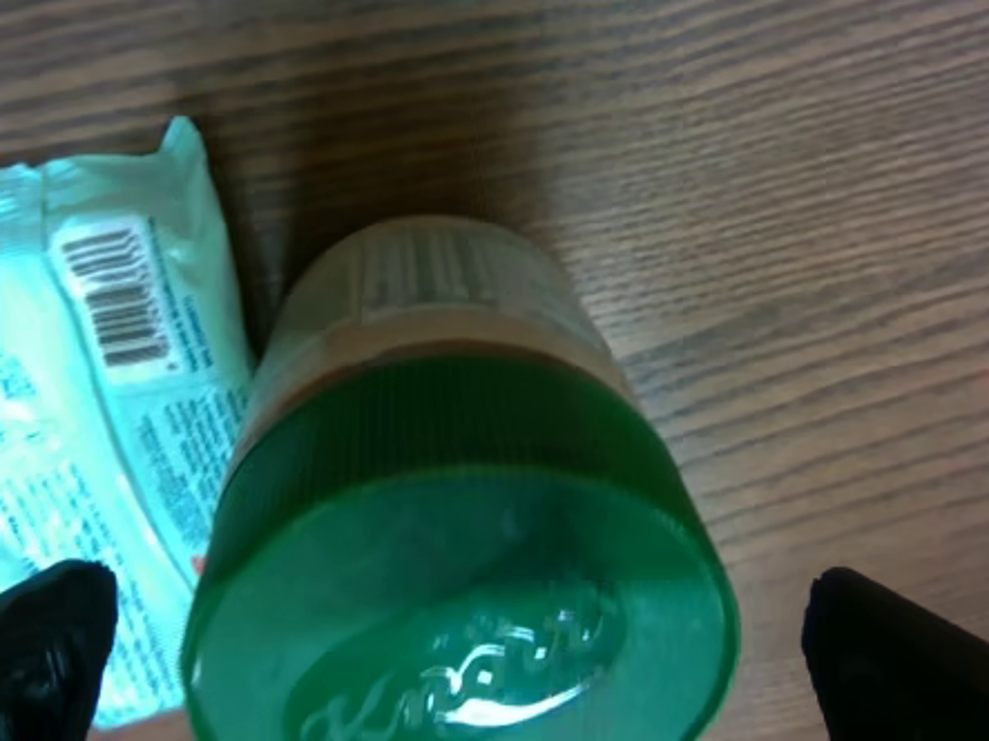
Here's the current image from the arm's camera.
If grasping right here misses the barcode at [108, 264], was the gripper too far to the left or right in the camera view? right
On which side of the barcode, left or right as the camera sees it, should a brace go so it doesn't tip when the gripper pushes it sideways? left
